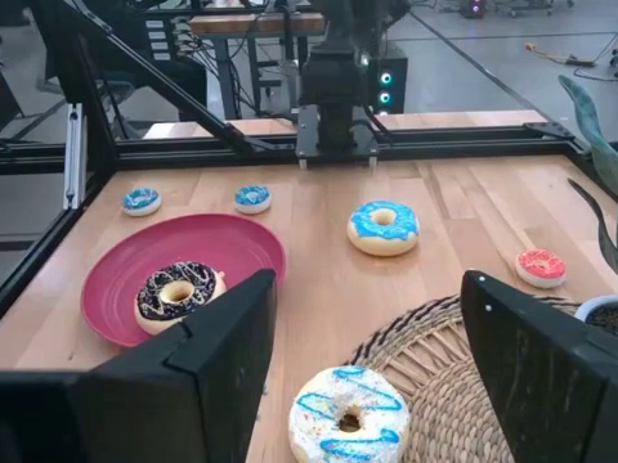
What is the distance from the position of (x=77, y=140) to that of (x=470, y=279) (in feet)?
2.118

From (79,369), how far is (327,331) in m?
0.220

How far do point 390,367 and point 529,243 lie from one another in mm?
246

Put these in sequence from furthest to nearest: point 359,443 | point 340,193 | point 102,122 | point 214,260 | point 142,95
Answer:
point 142,95 → point 102,122 → point 340,193 → point 214,260 → point 359,443

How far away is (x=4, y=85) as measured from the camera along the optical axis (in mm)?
2901

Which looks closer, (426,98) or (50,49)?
(50,49)

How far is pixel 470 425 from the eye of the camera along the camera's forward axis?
30.0 centimetres

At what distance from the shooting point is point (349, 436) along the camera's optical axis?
0.272 m

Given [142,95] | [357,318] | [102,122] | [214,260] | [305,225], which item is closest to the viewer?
[357,318]

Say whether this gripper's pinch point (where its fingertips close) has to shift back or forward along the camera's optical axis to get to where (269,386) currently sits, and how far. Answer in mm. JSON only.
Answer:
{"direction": "forward", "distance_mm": 235}

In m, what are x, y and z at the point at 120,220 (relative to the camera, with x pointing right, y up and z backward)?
(-0.250, 0.015, -0.562)

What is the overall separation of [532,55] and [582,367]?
4856 mm

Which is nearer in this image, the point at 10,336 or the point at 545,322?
the point at 545,322

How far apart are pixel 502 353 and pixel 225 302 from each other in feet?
0.194

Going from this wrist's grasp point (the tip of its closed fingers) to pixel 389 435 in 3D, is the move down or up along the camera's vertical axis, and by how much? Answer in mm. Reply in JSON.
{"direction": "down", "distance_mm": 117}

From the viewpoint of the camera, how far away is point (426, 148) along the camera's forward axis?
65.3 cm

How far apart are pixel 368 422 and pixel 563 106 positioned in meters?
3.474

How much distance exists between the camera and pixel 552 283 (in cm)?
40.6

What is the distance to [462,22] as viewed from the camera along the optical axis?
5.124 metres

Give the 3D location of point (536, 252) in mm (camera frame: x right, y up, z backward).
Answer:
(245, -23, -431)

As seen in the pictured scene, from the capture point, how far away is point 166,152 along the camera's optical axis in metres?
0.703

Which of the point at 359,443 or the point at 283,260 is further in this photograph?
the point at 283,260

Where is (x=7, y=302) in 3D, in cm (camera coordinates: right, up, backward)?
(-31.5, -7.5, -44.5)

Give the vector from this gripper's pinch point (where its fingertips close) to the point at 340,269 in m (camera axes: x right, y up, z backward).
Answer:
(0.019, -0.024, -0.349)

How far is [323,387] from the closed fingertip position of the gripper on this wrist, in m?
0.213

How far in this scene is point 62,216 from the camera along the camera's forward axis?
57.2 cm

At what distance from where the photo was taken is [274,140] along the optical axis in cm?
69.6
